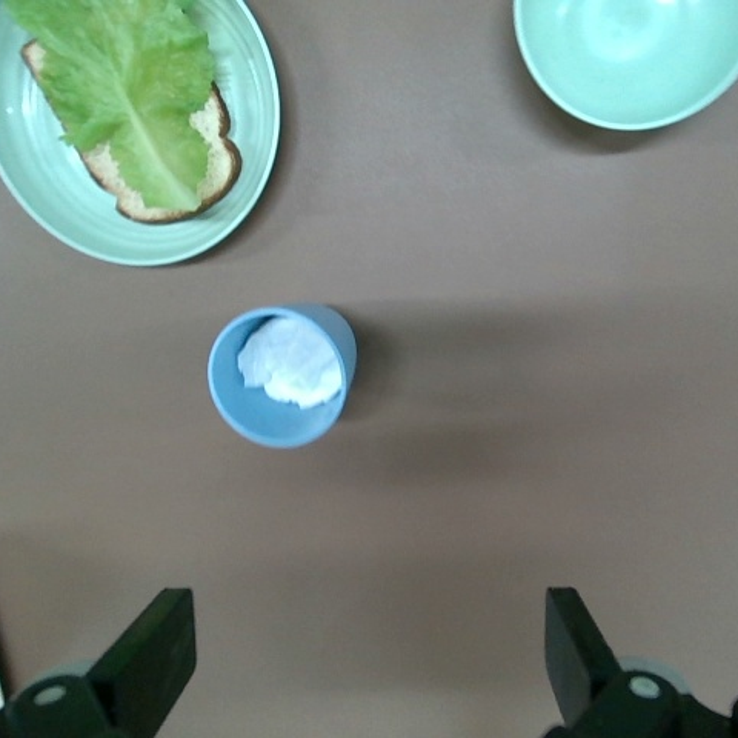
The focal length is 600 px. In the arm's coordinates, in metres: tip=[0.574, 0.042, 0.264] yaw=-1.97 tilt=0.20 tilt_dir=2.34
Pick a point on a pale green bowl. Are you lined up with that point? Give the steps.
Pale green bowl: at (631, 65)
Going straight down, the gripper lands at: (424, 359)
Error right in the image: about 0.129 m
Error up in the image: about 0.186 m
Image right, in the arm's axes = (cos(yaw), sin(yaw)) = (cos(-1.97), sin(-1.97)) = (-0.389, -0.921)
Image up, in the arm's axes = (-sin(yaw), cos(yaw)) = (0.921, -0.389)
Move = error right * image right + error up * image up = 0.129 * (-0.389, -0.921) + 0.186 * (0.921, -0.389) = (0.121, -0.191) m
Target = tip + move = (0.574, 0.042) + (0.121, -0.191) = (0.695, -0.149) m
Length of the move = sqrt(0.121^2 + (-0.191)^2) = 0.226 m
Lined up (within 0.02 m)? 0.226 >= 0.02, so no
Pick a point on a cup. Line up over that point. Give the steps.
Cup: at (266, 422)
Going straight down, the gripper lands at: (424, 359)
Error right in the image: about -0.094 m
Error up in the image: about -0.020 m
Image right, in the arm's axes = (cos(yaw), sin(yaw)) = (cos(-1.97), sin(-1.97)) = (-0.389, -0.921)
Image up, in the arm's axes = (-sin(yaw), cos(yaw)) = (0.921, -0.389)
Move = error right * image right + error up * image up = -0.094 * (-0.389, -0.921) + (-0.020) * (0.921, -0.389) = (0.018, 0.094) m
Target = tip + move = (0.574, 0.042) + (0.018, 0.094) = (0.592, 0.136) m
Length of the move = sqrt(0.018^2 + 0.094^2) = 0.096 m
Already lined up (within 0.02 m)? 0.096 >= 0.02, so no
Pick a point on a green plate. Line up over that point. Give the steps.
Green plate: at (43, 172)
Going straight down, the gripper lands at: (424, 359)
Error right in the image: about -0.255 m
Error up in the image: about 0.133 m
Image right, in the arm's axes = (cos(yaw), sin(yaw)) = (cos(-1.97), sin(-1.97)) = (-0.389, -0.921)
Image up, in the arm's axes = (-sin(yaw), cos(yaw)) = (0.921, -0.389)
Move = error right * image right + error up * image up = -0.255 * (-0.389, -0.921) + 0.133 * (0.921, -0.389) = (0.222, 0.183) m
Target = tip + move = (0.574, 0.042) + (0.222, 0.183) = (0.796, 0.225) m
Length of the move = sqrt(0.222^2 + 0.183^2) = 0.288 m
Already lined up (within 0.02 m)? 0.288 >= 0.02, so no
